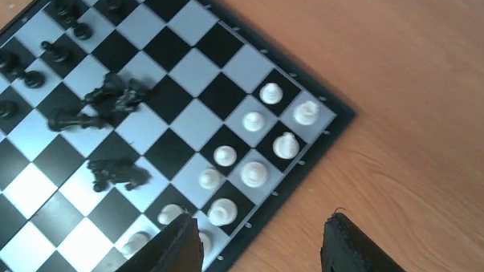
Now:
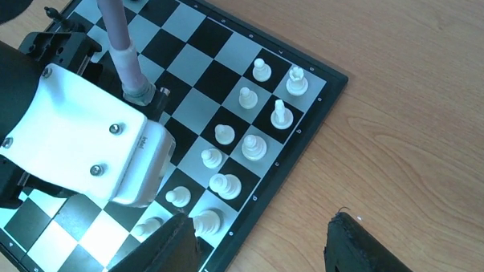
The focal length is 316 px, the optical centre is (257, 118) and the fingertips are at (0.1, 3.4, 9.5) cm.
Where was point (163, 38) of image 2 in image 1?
[168, 36]
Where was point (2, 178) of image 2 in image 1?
out of view
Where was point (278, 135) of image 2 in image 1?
[280, 163]
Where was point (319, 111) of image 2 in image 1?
[323, 143]
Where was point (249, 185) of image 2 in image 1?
[243, 211]
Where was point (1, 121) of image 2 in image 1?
out of view
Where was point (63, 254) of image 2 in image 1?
[39, 259]
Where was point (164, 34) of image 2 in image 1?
[170, 33]
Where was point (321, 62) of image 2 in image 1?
[332, 94]
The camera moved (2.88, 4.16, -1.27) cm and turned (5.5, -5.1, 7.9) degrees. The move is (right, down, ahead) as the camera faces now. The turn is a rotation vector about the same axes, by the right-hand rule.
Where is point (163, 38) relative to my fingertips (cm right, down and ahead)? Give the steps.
Match in image 1: (168, 36)
Lens distortion: small
Corrected for the turn = (168, 36) rotated by (-5.5, 5.1, -7.9) degrees = (191, 80)
Disparity in y = 80 − 38 = 42 px
Pixels from centre = 80 − 118 = -38 px
Depth = (focal length × move down − pixels from centre × move ahead) ÷ disparity = (316 × 4.16 − (-38) × (-1.27)) ÷ 42 = (1314.56 − 48.26) ÷ 42 = 1266.3 ÷ 42 = 30.1 cm
Right of the camera = (x − centre x) × depth ÷ focal length = (163 − 257) × 30.1 ÷ 316 = -9.0 cm
Down from the camera = (y − centre y) × depth ÷ focal length = (38 − 118) × 30.1 ÷ 316 = -7.6 cm
From the fingertips = (right, down, depth) − fingertips = (-9.0, -7.6, 30.1) − (0.1, 3.4, 9.5) = (-9.1, -11.0, 20.6) cm
Would the fingertips close on that exact spot? no
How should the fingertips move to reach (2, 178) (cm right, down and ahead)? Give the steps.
Match in image 1: out of view, so can't triangulate
Depth by eye ≈ 15.3 cm
Right of the camera ≈ -12.6 cm
Down from the camera ≈ 3.0 cm
From the fingertips = (right, down, depth) − fingertips = (-12.6, 3.0, 15.3) − (0.1, 3.4, 9.5) = (-12.7, -0.4, 5.8) cm
Would the fingertips close on that exact spot? no
